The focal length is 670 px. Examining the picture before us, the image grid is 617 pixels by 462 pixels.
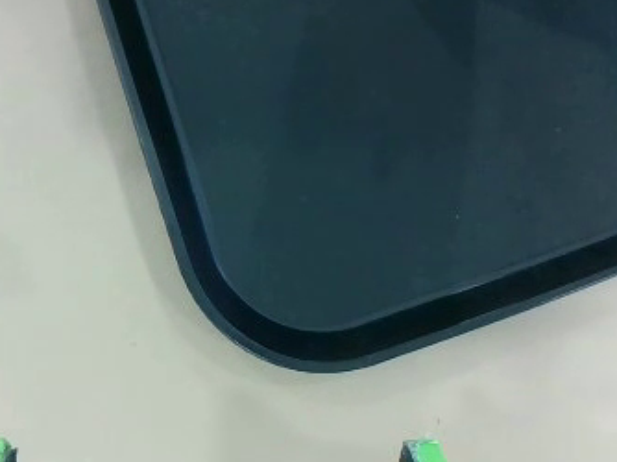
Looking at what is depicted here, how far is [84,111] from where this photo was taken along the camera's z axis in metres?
0.253

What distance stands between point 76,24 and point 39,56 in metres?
0.020

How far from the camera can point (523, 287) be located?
0.274 meters

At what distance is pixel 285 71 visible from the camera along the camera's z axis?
264 millimetres

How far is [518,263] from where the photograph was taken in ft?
0.920

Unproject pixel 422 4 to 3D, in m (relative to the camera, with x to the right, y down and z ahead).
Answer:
(0.051, -0.097, 0.275)

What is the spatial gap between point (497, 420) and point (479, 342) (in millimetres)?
37

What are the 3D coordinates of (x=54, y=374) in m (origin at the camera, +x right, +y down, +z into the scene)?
(-0.101, 0.057, 0.249)

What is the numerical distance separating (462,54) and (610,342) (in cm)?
14.8

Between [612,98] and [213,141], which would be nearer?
[213,141]

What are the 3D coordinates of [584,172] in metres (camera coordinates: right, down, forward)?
(0.127, -0.028, 0.288)

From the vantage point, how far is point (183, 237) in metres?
0.245

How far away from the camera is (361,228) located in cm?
26.8

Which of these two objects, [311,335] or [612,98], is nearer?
[311,335]

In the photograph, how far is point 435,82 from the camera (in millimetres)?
275

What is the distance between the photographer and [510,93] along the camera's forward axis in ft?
0.923

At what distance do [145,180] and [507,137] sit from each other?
0.154 meters

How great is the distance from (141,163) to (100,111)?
0.088 ft

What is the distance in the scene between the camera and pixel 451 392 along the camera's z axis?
27.8 cm

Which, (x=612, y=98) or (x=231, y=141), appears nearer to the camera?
(x=231, y=141)

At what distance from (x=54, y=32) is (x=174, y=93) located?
0.187ft
